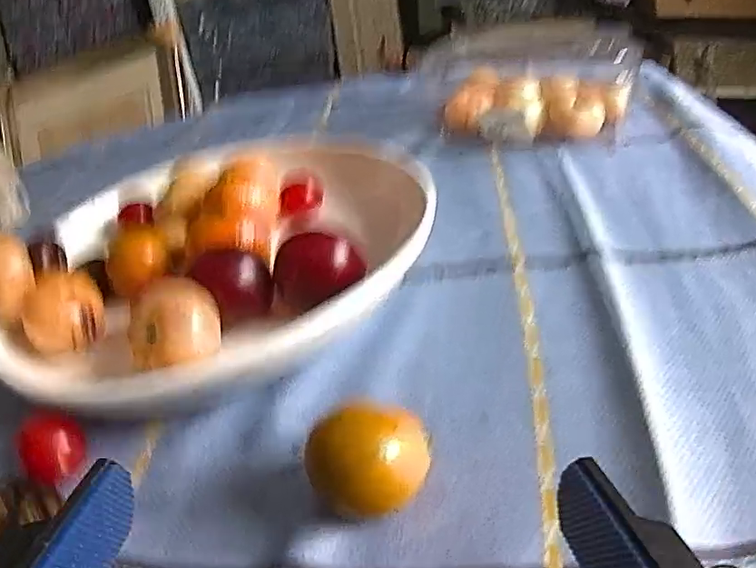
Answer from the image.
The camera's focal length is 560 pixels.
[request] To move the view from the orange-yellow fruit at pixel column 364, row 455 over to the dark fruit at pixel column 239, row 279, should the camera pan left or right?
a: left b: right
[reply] a: left
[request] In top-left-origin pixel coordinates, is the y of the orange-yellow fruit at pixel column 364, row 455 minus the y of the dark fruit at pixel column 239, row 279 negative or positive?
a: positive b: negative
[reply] a: positive
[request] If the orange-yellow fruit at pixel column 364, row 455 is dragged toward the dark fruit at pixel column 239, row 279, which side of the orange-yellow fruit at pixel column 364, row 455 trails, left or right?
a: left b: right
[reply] b: right
